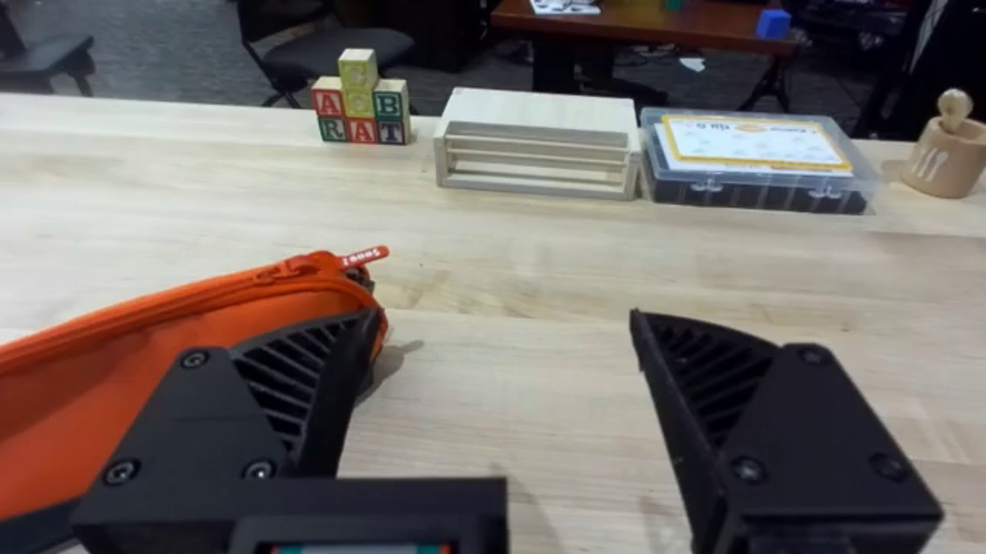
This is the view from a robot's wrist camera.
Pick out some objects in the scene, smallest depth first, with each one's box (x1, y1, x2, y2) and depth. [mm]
1. orange zipper pouch: [0, 246, 388, 520], 255 mm
2. clear plastic case: [641, 108, 883, 214], 496 mm
3. wooden box: [434, 88, 641, 200], 514 mm
4. wooden alphabet block: [337, 49, 379, 91], 545 mm
5. wooden alphabet block: [373, 78, 410, 120], 561 mm
6. wooden alphabet block: [311, 77, 345, 117], 565 mm
7. wooden alphabet block: [344, 89, 374, 118], 567 mm
8. wooden alphabet block: [376, 117, 411, 145], 584 mm
9. wooden alphabet block: [347, 118, 377, 143], 585 mm
10. wooden alphabet block: [319, 117, 347, 142], 586 mm
11. blue cube: [756, 9, 792, 38], 1187 mm
12. brown wooden desk: [491, 0, 797, 111], 1376 mm
13. black chair: [237, 0, 413, 108], 1930 mm

